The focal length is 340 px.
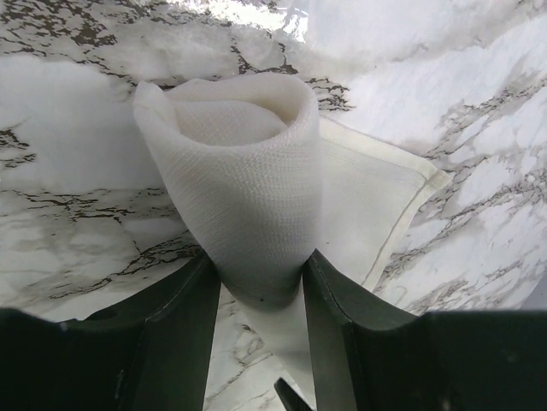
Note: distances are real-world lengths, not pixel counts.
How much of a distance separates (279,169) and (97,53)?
6.2 cm

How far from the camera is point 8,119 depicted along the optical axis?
0.301 feet

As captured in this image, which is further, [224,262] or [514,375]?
[224,262]

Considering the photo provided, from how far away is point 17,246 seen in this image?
4.33 inches

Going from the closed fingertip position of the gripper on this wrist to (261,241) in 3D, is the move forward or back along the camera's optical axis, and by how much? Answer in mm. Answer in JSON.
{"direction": "back", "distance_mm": 35}

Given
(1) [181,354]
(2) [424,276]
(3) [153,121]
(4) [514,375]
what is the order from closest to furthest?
(4) [514,375] < (1) [181,354] < (3) [153,121] < (2) [424,276]

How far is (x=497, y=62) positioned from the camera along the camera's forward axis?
192 millimetres

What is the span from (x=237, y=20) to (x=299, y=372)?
7.62 inches

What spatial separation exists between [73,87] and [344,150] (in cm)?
11.5

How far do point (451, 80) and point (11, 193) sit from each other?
0.203 metres

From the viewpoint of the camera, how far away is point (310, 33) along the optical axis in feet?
0.408

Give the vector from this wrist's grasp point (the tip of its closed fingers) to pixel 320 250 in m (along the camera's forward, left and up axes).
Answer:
(0.046, -0.032, -0.005)

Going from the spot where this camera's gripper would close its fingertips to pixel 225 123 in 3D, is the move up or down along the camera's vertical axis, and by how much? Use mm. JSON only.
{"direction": "up", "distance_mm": 47}

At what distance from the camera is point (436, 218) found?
0.828ft

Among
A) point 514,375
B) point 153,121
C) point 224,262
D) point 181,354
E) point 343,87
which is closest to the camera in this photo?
point 514,375

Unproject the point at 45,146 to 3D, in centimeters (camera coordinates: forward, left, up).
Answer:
(10.0, 6.9, 1.9)

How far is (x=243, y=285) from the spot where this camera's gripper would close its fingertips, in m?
0.021

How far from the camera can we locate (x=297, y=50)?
12.5 cm

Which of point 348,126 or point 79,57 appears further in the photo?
point 348,126

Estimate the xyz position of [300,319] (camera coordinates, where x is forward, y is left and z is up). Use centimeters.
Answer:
(17.0, -1.2, -5.6)

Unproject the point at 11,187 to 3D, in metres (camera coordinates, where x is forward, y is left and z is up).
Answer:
(0.101, 0.080, 0.007)

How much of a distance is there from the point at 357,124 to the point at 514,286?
0.480 m

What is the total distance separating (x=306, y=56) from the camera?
128 mm

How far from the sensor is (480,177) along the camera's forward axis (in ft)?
0.835

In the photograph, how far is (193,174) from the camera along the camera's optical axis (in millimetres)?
97

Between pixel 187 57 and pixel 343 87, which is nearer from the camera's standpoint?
pixel 187 57
